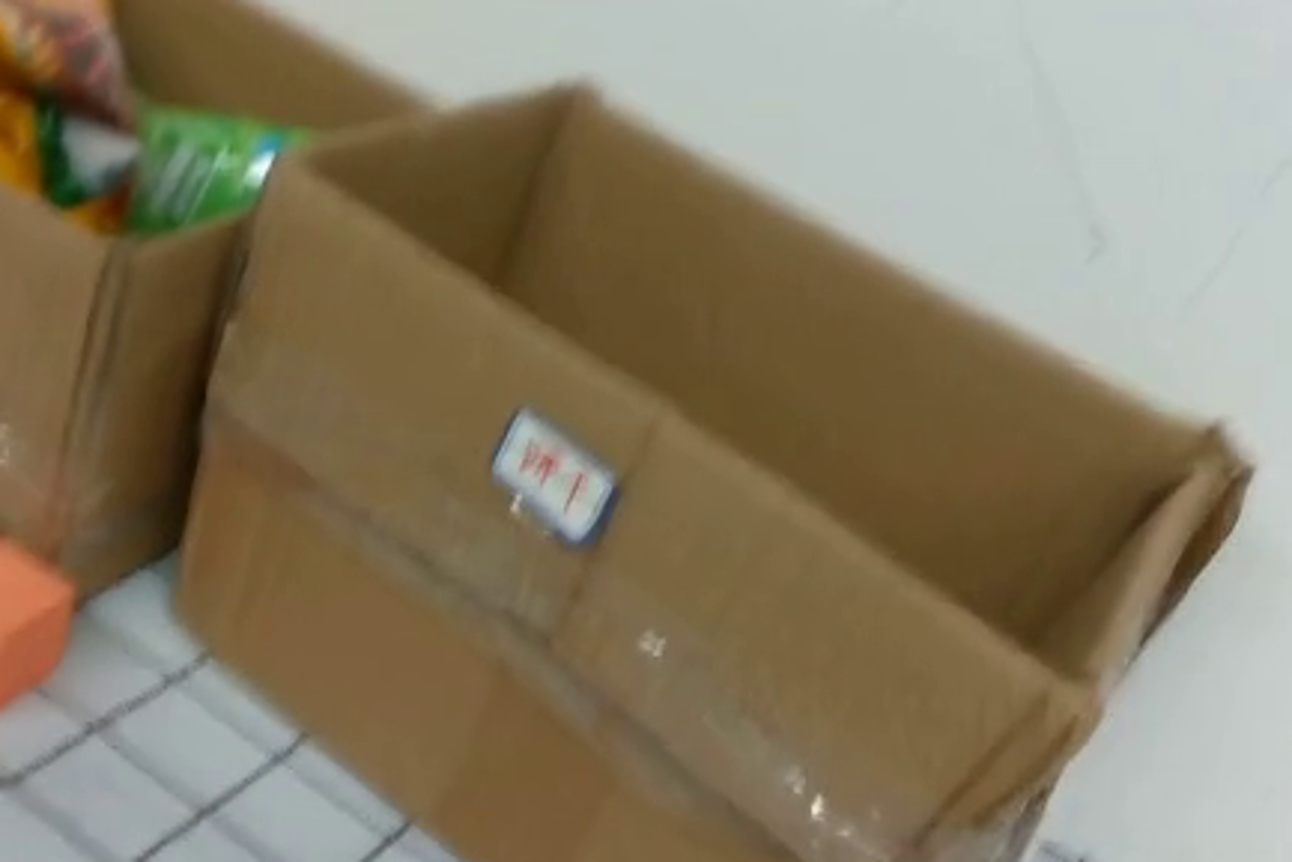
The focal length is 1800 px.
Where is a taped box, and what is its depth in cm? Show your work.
Position in the image: (690, 690)
Opposite edges: (231, 288), (1044, 800)
Size in the image = sqrt((1044 - 231)^2 + (800 - 288)^2) = 961 px
True size ≈ 27.9 cm
Distance from the camera = focal length * true size / size in the image = 1800 * 27.9 / 961 = 52.3 cm
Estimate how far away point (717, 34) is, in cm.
65.6
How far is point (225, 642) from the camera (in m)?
0.63
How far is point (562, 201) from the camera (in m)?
0.67
